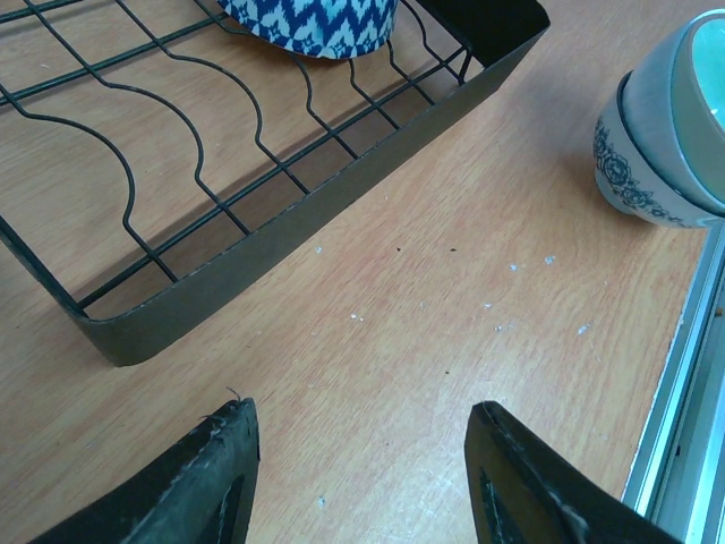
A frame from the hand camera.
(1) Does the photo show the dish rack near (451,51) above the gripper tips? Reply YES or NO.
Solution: YES.
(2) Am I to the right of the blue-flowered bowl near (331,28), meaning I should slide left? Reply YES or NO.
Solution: YES.
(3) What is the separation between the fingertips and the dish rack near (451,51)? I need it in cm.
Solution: 30.8 centimeters.
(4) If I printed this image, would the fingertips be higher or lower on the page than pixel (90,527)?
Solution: Higher.
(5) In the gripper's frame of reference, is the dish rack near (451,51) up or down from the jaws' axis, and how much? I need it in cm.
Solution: Up by 7.4 centimeters.
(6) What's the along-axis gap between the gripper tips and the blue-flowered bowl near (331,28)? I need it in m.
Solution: 0.190 meters.
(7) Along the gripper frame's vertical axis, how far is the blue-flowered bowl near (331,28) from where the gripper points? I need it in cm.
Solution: Up by 8.4 centimeters.
